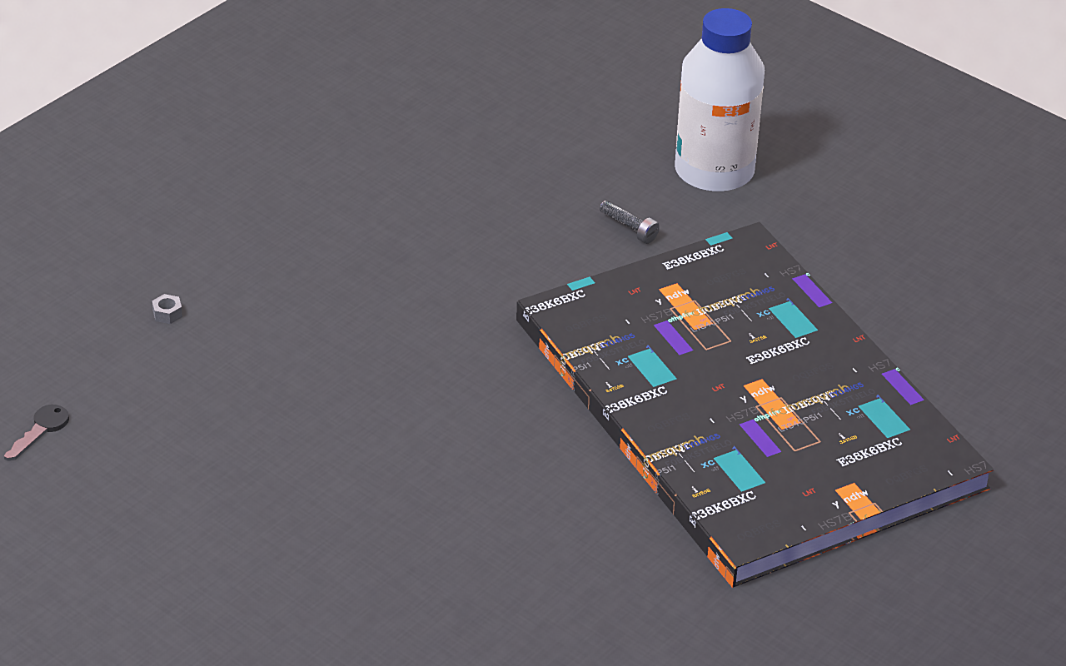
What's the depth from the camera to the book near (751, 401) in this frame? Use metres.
about 1.56 m
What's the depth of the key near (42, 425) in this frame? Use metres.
about 1.55 m
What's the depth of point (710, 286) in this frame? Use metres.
about 1.64 m
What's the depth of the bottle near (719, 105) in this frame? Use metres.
about 1.69 m
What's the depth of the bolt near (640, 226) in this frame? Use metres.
about 1.68 m
